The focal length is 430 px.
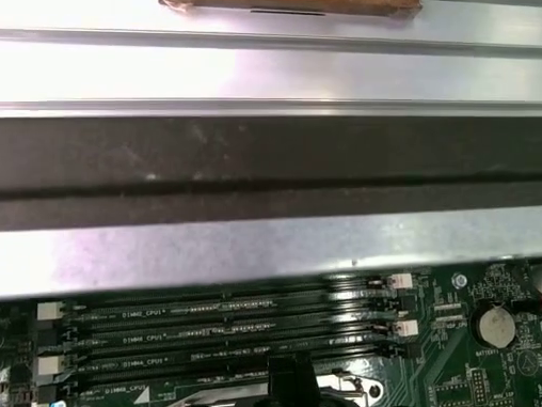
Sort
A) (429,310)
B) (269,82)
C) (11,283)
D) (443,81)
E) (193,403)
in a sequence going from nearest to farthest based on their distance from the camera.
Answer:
(11,283) < (193,403) < (429,310) < (269,82) < (443,81)

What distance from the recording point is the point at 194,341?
18.3cm

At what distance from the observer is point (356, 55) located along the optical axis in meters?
0.255

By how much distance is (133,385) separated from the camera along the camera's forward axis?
0.176 metres

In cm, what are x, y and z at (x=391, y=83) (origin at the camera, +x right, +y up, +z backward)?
(7.2, 7.2, -25.6)

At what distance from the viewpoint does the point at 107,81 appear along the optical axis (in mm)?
221

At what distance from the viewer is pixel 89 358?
172 millimetres

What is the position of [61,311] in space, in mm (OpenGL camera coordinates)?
(-82, -42, -164)

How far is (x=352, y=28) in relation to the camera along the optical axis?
0.842ft

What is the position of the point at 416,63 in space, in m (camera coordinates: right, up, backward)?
(0.090, 0.086, -0.262)

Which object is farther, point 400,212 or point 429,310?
point 429,310

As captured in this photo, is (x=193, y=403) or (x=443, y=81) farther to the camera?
(x=443, y=81)

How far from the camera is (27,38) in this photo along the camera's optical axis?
0.217m

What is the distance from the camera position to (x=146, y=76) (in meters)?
0.226

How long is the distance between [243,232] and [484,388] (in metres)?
0.211

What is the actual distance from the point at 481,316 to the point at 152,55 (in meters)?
0.217

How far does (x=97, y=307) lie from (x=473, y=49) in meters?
0.265

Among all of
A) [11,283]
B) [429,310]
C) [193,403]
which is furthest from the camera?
[429,310]

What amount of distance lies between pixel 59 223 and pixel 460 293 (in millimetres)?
211

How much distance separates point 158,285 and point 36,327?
156 millimetres

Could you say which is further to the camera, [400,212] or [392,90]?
[392,90]

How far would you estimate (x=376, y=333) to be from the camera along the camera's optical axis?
0.197 m
